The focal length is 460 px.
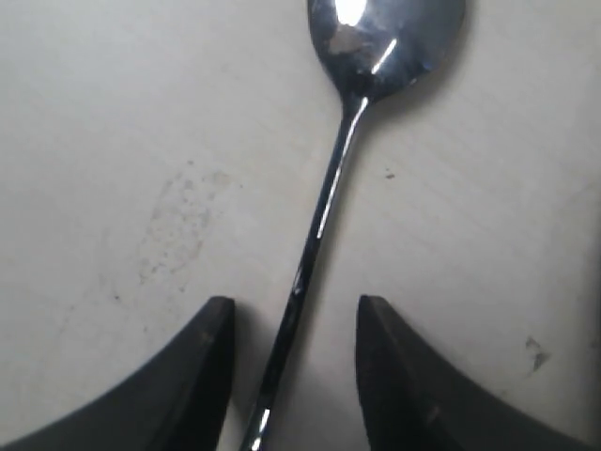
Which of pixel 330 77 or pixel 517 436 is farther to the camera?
pixel 330 77

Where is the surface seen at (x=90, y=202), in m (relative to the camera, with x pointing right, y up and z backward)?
(-0.055, 0.001, -0.123)

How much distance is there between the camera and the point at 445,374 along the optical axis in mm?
81

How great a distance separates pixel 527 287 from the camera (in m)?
0.123

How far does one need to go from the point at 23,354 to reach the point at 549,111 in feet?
0.502

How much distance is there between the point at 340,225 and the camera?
4.82 inches

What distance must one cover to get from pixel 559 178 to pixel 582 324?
0.039 m

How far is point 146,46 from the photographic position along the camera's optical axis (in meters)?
0.121

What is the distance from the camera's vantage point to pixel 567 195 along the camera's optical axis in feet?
0.397

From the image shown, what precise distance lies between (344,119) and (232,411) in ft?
0.273

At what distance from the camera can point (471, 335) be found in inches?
4.86

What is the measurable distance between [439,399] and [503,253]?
0.202ft

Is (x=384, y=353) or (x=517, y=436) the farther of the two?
(x=384, y=353)

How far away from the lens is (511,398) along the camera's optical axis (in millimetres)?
124

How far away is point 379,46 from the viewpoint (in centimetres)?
11.3

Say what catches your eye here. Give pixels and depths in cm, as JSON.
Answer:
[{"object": "spoon", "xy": [325, 202], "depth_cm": 12.1}]

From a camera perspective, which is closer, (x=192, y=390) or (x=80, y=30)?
(x=192, y=390)

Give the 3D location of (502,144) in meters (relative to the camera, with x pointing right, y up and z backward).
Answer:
(0.053, 0.016, -0.121)
